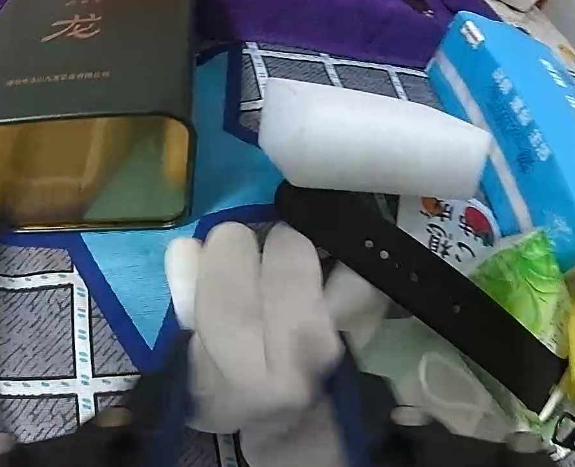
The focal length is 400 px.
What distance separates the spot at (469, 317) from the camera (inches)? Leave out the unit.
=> 4.7
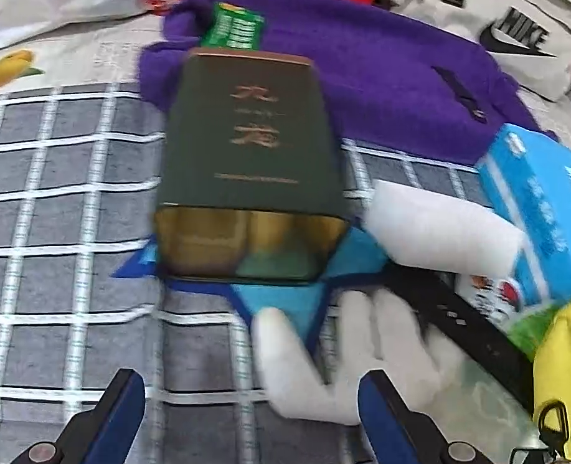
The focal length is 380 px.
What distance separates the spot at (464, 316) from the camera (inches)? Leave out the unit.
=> 6.8
